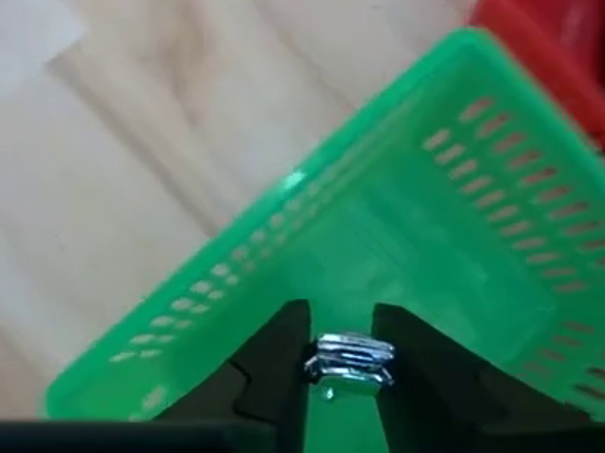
Input: If the wrist turned the camera away from the green basket near (463, 247), would it be turning right or left?
Output: left
Input: Suppose a robot drags the green basket near (463, 247) a little to the right. Relative to the image, is that away from the centre or toward the centre?
Output: away from the centre
